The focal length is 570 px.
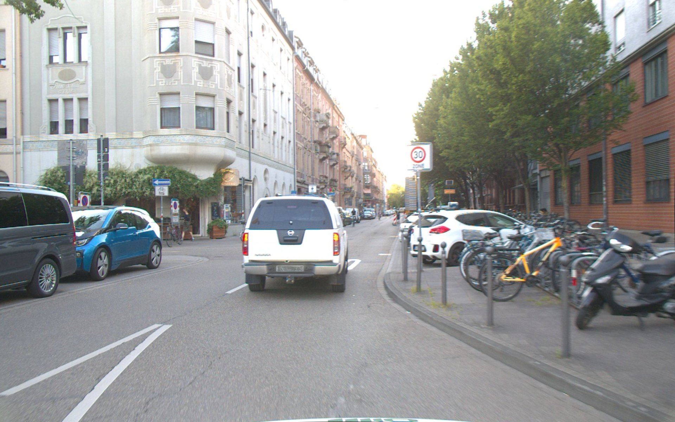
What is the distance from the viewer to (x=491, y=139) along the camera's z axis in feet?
114

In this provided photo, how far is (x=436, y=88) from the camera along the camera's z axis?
45.7 m

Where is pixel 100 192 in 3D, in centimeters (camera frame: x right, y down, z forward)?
(-1219, -71, 2851)

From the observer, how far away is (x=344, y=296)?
1034 cm

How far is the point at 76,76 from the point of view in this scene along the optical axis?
30125 millimetres

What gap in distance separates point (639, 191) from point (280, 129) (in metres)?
29.8

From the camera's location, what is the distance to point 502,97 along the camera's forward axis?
24660 millimetres

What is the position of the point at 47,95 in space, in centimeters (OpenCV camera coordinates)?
(-1585, -575, 3045)

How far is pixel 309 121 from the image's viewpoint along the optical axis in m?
62.2

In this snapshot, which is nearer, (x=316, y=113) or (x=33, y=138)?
(x=33, y=138)

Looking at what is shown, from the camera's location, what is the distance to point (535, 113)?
24359 millimetres

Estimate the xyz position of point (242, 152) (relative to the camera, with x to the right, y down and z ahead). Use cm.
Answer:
(-635, -332, 3594)

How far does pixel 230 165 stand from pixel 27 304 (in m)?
22.8

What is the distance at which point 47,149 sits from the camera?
99.9ft

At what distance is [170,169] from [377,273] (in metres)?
17.9

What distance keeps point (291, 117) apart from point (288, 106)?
105 cm

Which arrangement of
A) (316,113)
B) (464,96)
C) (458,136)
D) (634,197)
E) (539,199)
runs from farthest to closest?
(316,113), (539,199), (458,136), (464,96), (634,197)

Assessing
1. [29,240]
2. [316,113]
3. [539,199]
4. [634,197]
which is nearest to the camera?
[29,240]

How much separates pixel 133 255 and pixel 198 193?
1567 centimetres

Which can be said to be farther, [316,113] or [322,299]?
[316,113]

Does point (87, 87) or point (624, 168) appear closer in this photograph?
point (624, 168)

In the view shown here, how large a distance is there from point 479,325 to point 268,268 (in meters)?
3.96

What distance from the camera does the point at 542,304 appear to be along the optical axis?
26.7 feet
